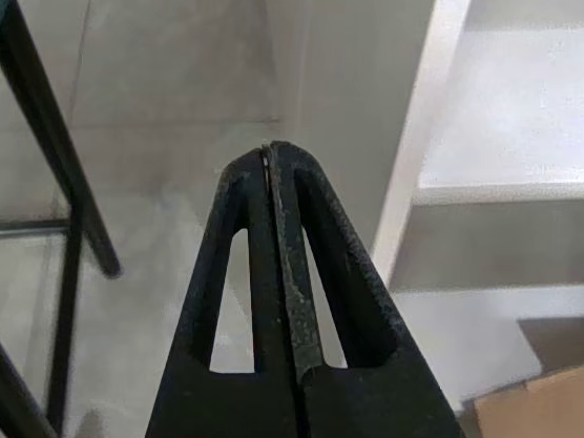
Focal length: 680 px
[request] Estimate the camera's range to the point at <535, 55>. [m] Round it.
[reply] approx. 0.54 m
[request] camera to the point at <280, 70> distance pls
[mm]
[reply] approx. 1034 mm
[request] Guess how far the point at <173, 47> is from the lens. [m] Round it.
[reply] approx. 1.27 m
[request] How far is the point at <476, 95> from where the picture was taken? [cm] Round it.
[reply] approx. 50 cm
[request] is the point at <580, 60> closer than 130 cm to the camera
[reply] yep
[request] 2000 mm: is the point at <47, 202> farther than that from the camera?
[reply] nope
